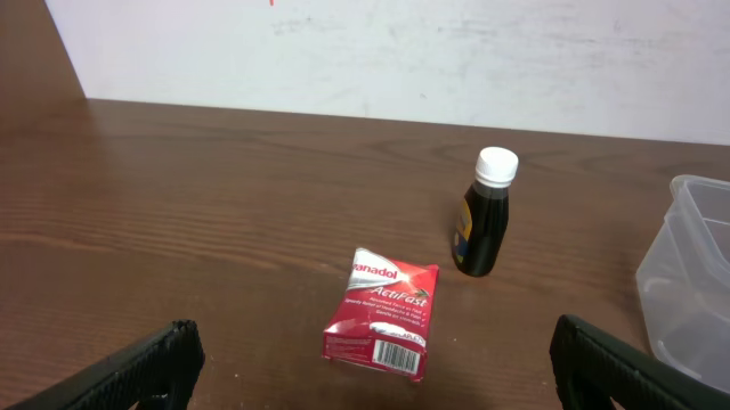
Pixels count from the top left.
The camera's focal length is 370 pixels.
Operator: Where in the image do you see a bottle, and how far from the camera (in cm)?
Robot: (485, 216), 28.9 cm
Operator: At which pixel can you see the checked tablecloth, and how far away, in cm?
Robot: Not visible
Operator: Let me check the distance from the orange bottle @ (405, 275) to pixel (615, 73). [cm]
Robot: No orange bottle in view
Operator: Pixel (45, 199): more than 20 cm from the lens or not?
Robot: Yes
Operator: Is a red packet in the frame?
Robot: Yes
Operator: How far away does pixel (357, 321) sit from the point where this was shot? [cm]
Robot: 24.8 cm
